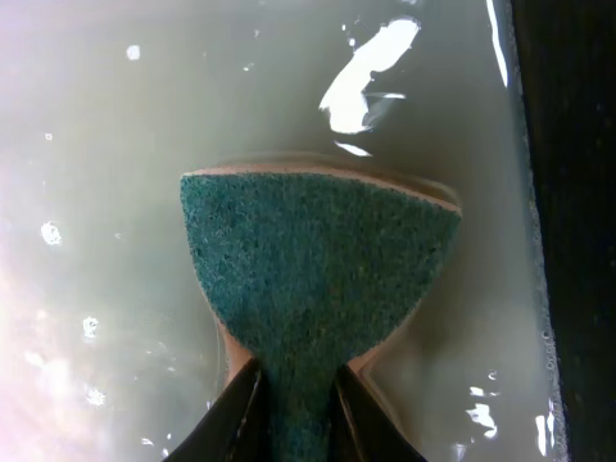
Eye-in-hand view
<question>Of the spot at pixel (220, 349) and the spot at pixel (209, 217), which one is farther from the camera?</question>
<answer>The spot at pixel (220, 349).</answer>
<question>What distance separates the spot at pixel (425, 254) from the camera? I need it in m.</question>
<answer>~0.09 metres.</answer>
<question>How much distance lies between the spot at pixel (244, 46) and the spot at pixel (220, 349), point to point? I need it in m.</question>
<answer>~0.08 metres.</answer>
